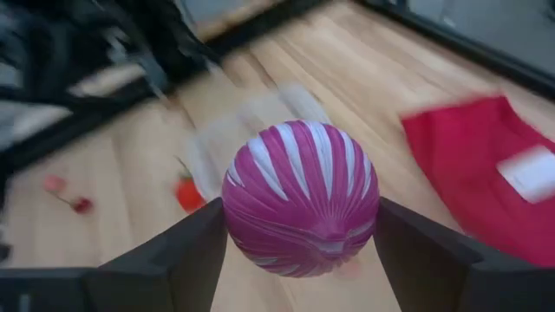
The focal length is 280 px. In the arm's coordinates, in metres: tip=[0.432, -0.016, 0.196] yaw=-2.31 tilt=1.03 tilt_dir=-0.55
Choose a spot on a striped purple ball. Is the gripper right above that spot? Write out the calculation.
Striped purple ball: at (301, 198)
Going straight down, the gripper lands at: (301, 205)
Gap right in the picture ≈ 0.005 m
Gap up in the picture ≈ -0.010 m (as if seen from straight overhead; perspective puts the point's pixel above the landing spot)
Picture right, in the arm's axes = (cos(yaw), sin(yaw)) = (cos(-2.31), sin(-2.31)) = (-0.674, -0.739)
Picture up, in the arm's axes = (-sin(yaw), cos(yaw)) = (0.739, -0.674)
Move = gap right × picture right + gap up × picture up = 0.005 × (-0.674, -0.739) + (-0.010) × (0.739, -0.674) = (-0.011, 0.003) m
New position = tip + move = (0.432, -0.016) + (-0.011, 0.003) = (0.421, -0.013) m
Length of the move = √((-0.011)² + 0.003²) = 0.011 m
Lined up (within 0.02 m)? 0.011 < 0.02, so yes
